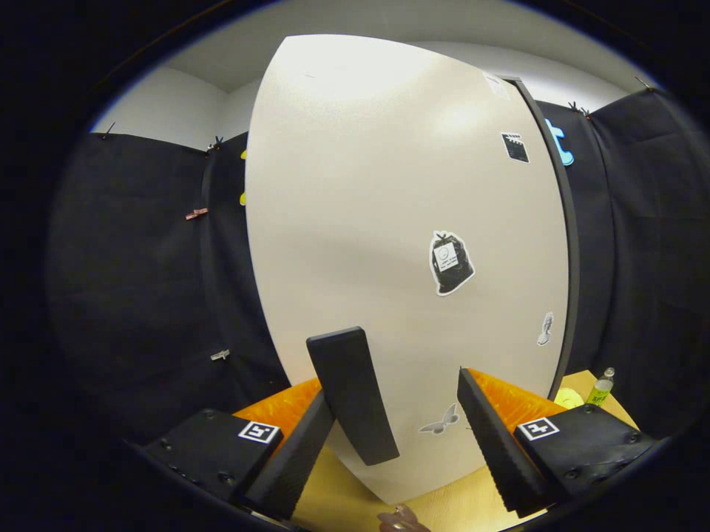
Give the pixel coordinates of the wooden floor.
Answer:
(453, 510)

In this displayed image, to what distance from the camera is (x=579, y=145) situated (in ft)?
1.711

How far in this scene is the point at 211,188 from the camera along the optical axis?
898mm

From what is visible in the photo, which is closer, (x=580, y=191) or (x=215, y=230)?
(x=580, y=191)

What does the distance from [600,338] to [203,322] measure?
1683 mm

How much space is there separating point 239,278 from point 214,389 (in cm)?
55.9

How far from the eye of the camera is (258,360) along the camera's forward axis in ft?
2.844

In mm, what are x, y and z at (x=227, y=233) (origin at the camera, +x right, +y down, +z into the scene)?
(-519, -152, 874)

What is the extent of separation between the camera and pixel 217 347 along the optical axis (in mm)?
879

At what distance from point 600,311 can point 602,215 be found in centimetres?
44.7

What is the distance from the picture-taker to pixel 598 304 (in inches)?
22.19

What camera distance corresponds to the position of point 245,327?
869mm

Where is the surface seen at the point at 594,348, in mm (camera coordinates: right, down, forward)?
(978, 397, 572)

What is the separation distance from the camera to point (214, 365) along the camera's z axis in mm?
830

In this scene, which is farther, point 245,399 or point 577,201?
point 245,399

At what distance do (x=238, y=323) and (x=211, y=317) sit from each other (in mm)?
156

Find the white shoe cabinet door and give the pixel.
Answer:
(379, 222)

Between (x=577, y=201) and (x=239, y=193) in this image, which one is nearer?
(x=577, y=201)

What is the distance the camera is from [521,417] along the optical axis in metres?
0.064

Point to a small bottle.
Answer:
(601, 387)
